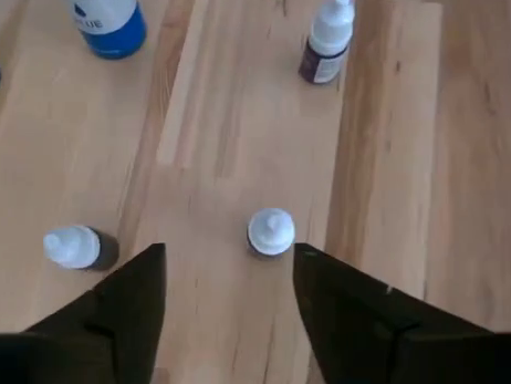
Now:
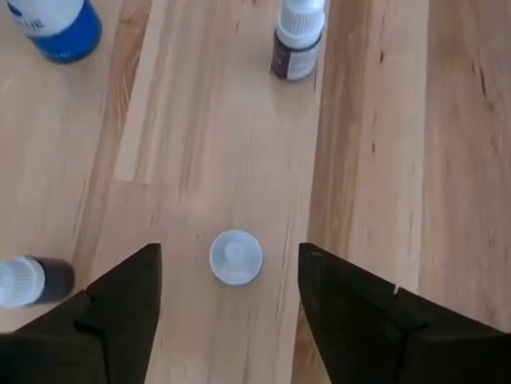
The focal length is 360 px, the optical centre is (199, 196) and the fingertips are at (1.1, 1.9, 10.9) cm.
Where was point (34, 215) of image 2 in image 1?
[83, 192]
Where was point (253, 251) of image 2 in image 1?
[288, 224]
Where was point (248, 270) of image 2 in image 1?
[283, 240]
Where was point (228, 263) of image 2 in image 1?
[267, 232]
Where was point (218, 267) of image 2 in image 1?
[257, 236]
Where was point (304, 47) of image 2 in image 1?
[333, 54]
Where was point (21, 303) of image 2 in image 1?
[81, 266]
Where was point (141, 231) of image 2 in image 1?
[179, 210]
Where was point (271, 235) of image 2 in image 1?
[297, 216]
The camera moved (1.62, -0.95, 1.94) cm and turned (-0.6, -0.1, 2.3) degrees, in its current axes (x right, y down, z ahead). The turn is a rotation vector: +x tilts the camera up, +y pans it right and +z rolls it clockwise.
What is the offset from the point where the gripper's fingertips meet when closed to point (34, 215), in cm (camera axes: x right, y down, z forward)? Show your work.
In image 1: (83, 192)
Lens distortion: small
Corrected for the turn = (83, 192) rotated by (0.6, 0.1, -2.3) degrees = (84, 193)
Shift in x = 84 - 34 = 50 px
Pixels from centre = 84 - 199 = -115 px
Depth = (focal length × move right - pixels from centre × move ahead) / shift = (360 × 1.62 - (-115) × 1.94) / 50 = (583.2 - (-223.1)) / 50 = 806.3 / 50 = 16.1 cm
Right of the camera = (x - centre x) × depth / focal length = (34 - 199) × 16.1 / 360 = -7.4 cm
Down from the camera = (y - centre y) × depth / focal length = (215 - 196) × 16.1 / 360 = 0.8 cm
Offset = (right, down, depth) - fingertips = (-7.4, 0.8, 16.1) - (1.1, 1.9, 10.9) = (-8.5, -1.1, 5.2) cm
Between the fingers? no
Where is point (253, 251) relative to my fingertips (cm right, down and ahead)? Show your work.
In image 1: (288, 224)
Lens distortion: small
Corrected for the turn = (288, 224) rotated by (0.6, 0.1, -2.3) degrees = (290, 217)
Shift in x = 290 - 253 = 37 px
Pixels from centre = 290 - 199 = 91 px
Depth = (focal length × move right - pixels from centre × move ahead) / shift = (360 × 1.62 - 91 × 1.94) / 37 = (583.2 - 176.54) / 37 = 406.66 / 37 = 11.0 cm
Right of the camera = (x - centre x) × depth / focal length = (253 - 199) × 11.0 / 360 = 1.6 cm
Down from the camera = (y - centre y) × depth / focal length = (251 - 196) × 11.0 / 360 = 1.7 cm
Offset = (right, down, depth) - fingertips = (1.6, 1.7, 11.0) - (1.1, 1.9, 10.9) = (0.5, -0.2, 0.1) cm
Between the fingers? yes
